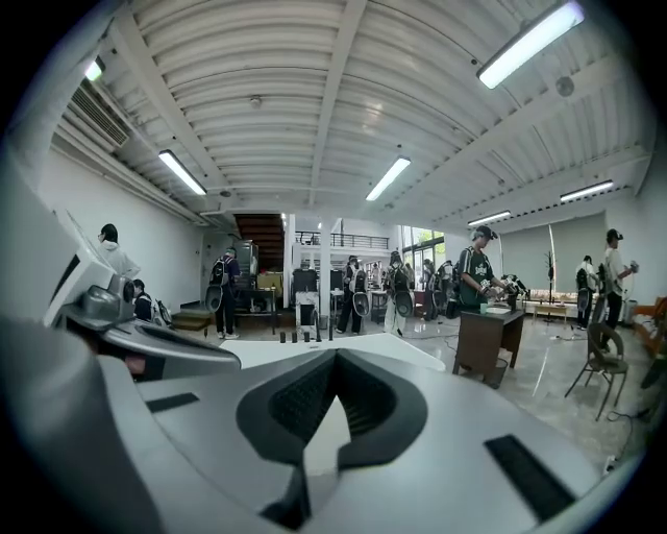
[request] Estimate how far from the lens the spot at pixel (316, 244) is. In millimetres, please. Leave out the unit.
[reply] 4295
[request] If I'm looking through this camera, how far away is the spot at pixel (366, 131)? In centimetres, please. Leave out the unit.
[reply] 157.7
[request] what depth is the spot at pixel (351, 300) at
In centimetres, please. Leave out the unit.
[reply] 304.5
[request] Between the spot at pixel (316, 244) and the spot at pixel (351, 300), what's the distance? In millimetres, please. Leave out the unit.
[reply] 2003
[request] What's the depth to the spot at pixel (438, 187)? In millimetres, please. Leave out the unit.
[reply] 2561
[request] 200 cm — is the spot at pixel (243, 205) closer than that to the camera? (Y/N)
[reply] N
